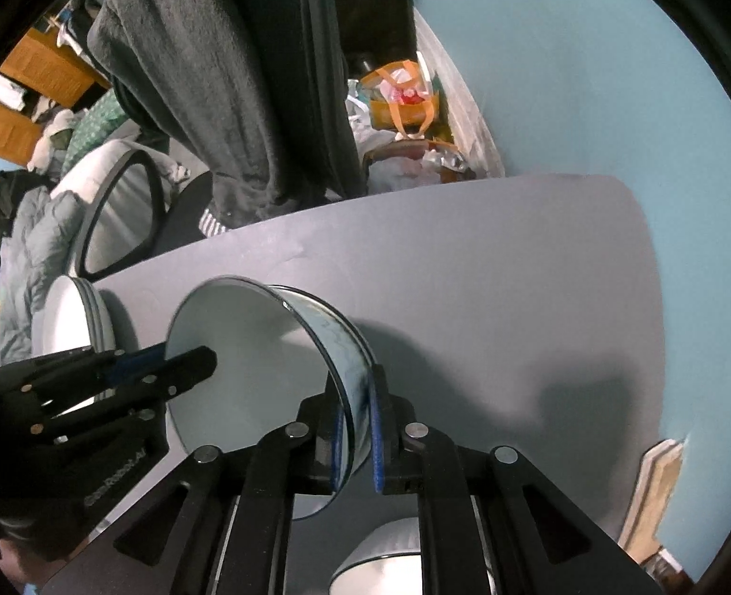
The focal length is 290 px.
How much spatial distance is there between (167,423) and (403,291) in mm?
230

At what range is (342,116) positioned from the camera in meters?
0.157

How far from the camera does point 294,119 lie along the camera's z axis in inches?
9.27

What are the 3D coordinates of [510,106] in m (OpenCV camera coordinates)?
(0.215, -0.278, 0.324)

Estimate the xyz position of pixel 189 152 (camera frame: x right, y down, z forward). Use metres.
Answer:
(-0.785, -0.655, 1.026)

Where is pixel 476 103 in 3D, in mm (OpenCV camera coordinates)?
(215, -369, 441)

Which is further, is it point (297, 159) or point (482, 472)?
point (297, 159)

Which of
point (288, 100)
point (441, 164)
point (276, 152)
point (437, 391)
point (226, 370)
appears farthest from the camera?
point (441, 164)

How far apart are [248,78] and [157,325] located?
0.232 meters

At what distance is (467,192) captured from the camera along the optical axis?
6.86 inches

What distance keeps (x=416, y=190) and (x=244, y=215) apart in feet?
1.082

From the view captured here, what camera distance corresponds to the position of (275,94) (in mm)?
210

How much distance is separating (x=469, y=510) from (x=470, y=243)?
0.153 metres

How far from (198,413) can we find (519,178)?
0.799 ft

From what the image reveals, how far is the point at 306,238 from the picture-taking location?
7.48 inches

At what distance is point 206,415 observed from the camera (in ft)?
0.430

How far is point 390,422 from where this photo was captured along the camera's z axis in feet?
0.271

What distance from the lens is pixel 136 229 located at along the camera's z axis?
800 mm

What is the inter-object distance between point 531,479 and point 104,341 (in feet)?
1.009

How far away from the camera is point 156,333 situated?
8.17 inches

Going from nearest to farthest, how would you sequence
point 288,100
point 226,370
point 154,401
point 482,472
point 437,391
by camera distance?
point 482,472
point 154,401
point 226,370
point 437,391
point 288,100

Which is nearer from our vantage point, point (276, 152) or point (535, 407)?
point (535, 407)
